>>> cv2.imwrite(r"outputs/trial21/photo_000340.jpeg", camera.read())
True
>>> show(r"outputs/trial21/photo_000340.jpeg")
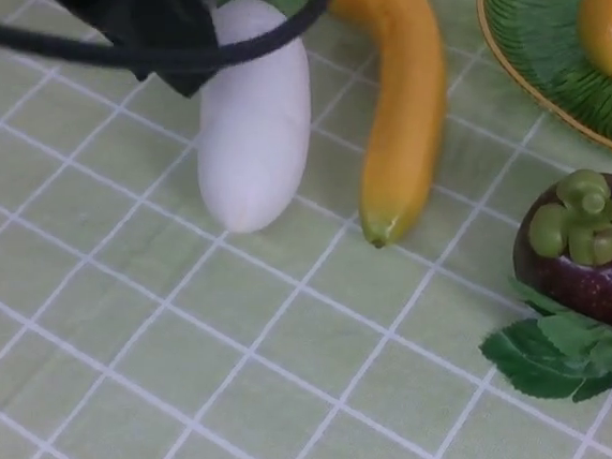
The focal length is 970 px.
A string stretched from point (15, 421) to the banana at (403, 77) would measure two hundred thirty-three millimetres.
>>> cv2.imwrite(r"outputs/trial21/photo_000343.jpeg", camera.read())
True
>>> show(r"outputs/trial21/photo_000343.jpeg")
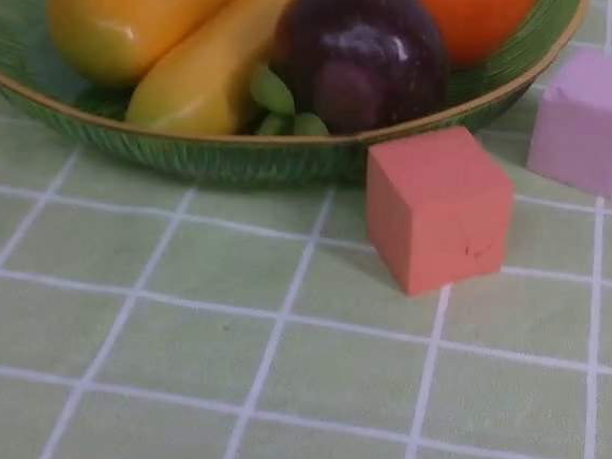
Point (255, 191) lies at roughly three hundred fifty-three millimetres from the camera.
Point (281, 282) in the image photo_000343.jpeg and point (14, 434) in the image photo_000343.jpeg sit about ninety-three millimetres from each other.
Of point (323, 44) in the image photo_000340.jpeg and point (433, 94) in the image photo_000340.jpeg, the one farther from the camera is point (323, 44) in the image photo_000340.jpeg.
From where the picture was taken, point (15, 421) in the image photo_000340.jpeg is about four hundred twenty-seven millimetres away.
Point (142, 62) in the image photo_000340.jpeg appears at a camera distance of three hundred forty-five millimetres.
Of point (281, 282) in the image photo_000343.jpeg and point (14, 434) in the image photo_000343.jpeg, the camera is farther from point (281, 282) in the image photo_000343.jpeg.
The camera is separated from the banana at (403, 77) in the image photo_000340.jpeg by four hundred sixty-one millimetres.
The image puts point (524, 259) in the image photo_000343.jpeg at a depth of three hundred twenty-one millimetres.
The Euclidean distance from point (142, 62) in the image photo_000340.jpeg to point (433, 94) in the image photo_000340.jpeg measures one hundred sixty-two millimetres.
